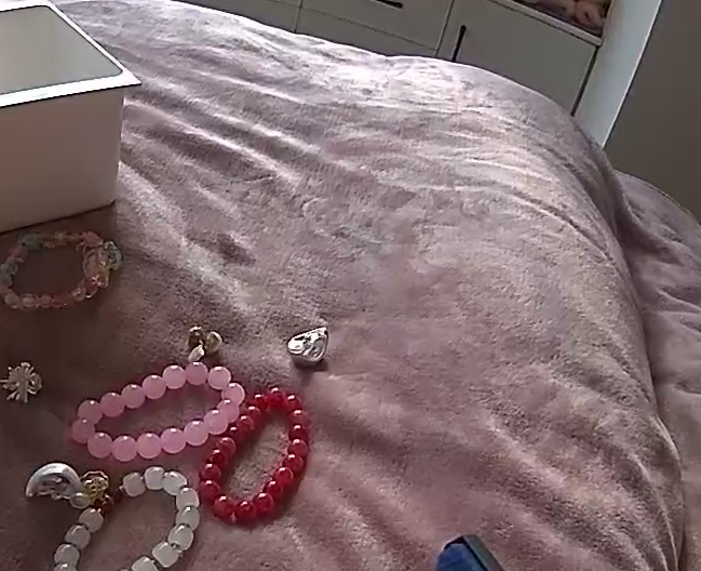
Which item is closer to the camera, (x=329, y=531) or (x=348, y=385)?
(x=329, y=531)

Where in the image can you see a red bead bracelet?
(259,459)

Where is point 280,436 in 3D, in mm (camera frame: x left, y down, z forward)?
(35, 76, 330)

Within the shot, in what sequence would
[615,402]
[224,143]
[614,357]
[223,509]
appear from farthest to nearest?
1. [224,143]
2. [614,357]
3. [615,402]
4. [223,509]

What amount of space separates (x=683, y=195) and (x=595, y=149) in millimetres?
770

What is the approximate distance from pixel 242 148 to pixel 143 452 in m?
0.301

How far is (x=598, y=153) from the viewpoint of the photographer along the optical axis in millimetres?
711

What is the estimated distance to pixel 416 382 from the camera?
1.186 ft

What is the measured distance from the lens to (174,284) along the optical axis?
384mm

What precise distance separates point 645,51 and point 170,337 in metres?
1.209

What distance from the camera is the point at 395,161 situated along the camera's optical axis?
54.6 cm

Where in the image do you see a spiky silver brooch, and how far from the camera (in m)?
(19, 383), 0.296 m

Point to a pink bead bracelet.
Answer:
(160, 407)

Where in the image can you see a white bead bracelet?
(130, 542)

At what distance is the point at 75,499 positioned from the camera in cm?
26.8

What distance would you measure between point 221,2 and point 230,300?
1457mm

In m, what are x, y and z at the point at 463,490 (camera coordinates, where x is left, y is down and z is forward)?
(-0.057, 0.095, 0.305)

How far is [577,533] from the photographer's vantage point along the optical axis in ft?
0.938

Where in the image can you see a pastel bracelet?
(59, 269)

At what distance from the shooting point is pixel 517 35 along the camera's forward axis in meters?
1.533

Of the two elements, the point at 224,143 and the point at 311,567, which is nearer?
the point at 311,567

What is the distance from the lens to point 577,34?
1.500 metres
